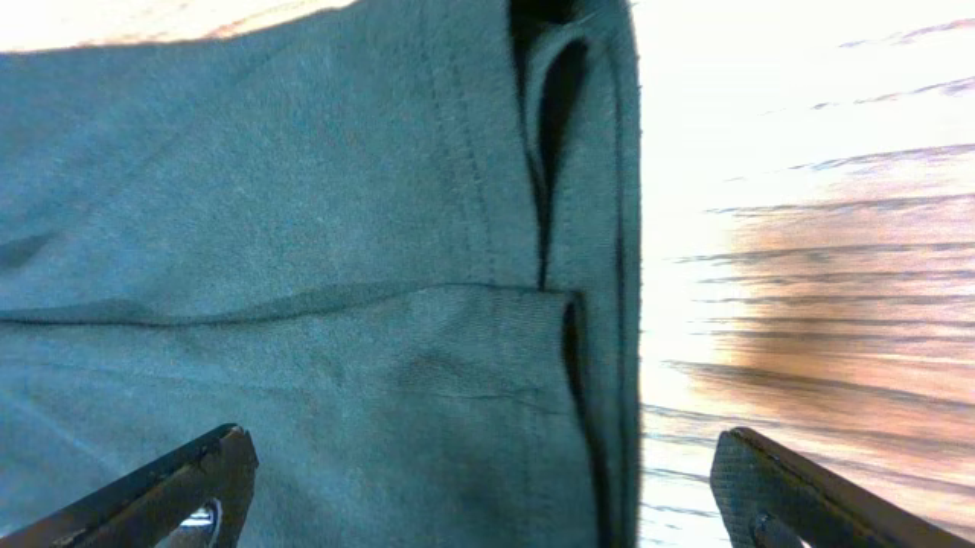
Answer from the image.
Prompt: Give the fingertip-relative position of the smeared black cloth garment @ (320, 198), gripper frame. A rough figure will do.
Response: left 49 millimetres, then up 29 millimetres, then forward 72 millimetres

